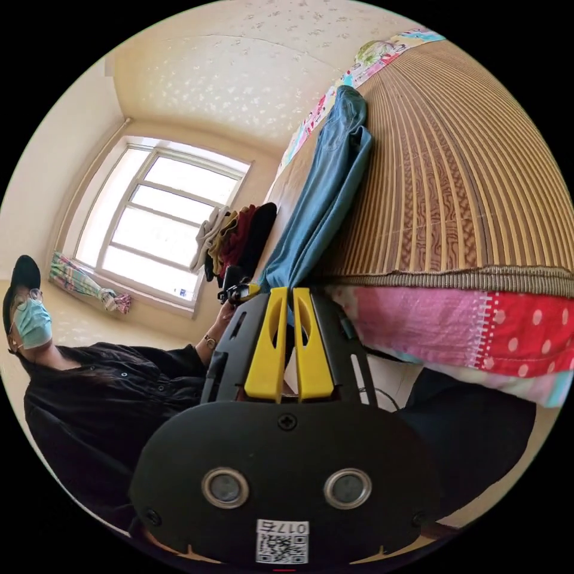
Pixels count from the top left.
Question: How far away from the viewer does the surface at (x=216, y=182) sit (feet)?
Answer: Estimated at 6.2 ft.

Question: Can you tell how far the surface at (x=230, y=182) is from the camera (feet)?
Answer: The surface at (x=230, y=182) sits about 6.4 ft away.

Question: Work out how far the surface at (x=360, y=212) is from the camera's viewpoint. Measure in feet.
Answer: I'd estimate 0.6 ft.

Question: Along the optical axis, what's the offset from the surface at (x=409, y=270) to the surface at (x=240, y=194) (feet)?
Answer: I'd say 5.6 ft.

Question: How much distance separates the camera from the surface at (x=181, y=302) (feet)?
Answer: Roughly 6.2 ft.

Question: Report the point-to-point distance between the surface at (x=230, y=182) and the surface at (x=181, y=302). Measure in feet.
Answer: Looks like 5.7 ft.

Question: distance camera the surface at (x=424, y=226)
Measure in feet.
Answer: 0.4 ft or so.

